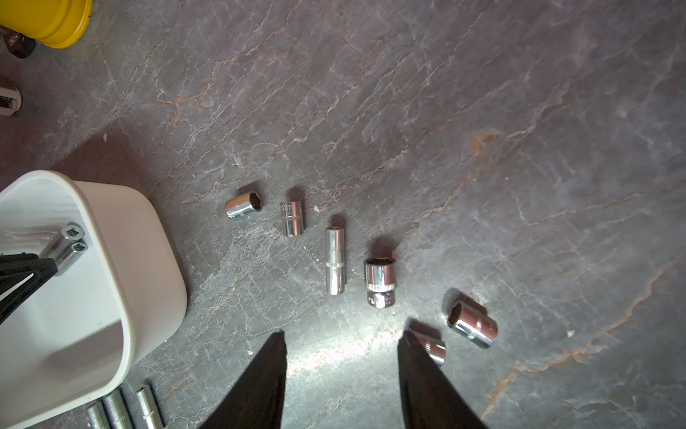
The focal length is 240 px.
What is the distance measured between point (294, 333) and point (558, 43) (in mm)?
276

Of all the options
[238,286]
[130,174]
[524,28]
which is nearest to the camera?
[524,28]

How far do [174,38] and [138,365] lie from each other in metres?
0.31

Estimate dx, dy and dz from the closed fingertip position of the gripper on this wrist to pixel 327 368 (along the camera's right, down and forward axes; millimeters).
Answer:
(-10, 75, 110)

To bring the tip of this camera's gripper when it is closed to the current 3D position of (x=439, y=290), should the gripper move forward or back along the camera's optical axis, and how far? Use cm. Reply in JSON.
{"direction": "forward", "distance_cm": 8.7}

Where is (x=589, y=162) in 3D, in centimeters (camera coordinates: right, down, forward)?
(16.3, -2.9, 15.6)

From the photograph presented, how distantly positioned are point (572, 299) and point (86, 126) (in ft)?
1.48

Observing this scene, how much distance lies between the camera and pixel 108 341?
0.834 ft

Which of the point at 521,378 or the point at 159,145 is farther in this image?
the point at 159,145

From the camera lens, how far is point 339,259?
0.18m

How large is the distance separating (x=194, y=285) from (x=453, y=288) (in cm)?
23.1

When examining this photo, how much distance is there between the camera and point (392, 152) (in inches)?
7.22

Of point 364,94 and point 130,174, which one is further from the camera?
point 130,174

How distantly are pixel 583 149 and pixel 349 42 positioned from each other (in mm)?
175

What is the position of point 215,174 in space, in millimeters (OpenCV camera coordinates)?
(-112, -30, 219)

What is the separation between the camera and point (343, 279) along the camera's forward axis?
190mm

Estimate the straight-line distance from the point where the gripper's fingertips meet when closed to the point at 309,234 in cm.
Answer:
11.4

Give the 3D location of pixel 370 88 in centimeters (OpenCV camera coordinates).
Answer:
(2.4, -8.7, 18.4)

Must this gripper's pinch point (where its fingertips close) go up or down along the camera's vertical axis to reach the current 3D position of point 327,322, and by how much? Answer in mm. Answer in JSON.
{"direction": "down", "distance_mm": 37}

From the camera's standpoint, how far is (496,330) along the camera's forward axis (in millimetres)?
161

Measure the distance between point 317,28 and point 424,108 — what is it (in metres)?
0.10

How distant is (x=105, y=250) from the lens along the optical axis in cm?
16.8

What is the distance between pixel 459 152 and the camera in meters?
0.17

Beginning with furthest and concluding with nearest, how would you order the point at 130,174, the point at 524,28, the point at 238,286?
the point at 130,174 → the point at 238,286 → the point at 524,28

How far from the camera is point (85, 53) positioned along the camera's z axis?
24.4 centimetres

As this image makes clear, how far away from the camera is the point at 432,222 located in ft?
0.59
